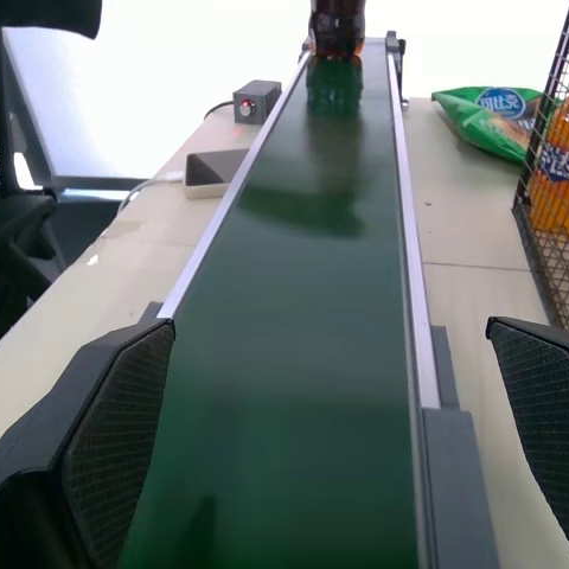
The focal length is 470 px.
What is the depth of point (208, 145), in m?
0.506
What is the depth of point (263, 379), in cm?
14.5
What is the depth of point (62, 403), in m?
0.064
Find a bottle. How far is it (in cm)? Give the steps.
Location: (327, 40)
Edge pixels: (308, 30), (364, 30)
Apparent size = 364 - 308 = 56 px
Actual size ~ 6.1 cm
Depth = focal length * actual size / apparent size = 470 * 6.1 / 56 = 51.2 cm
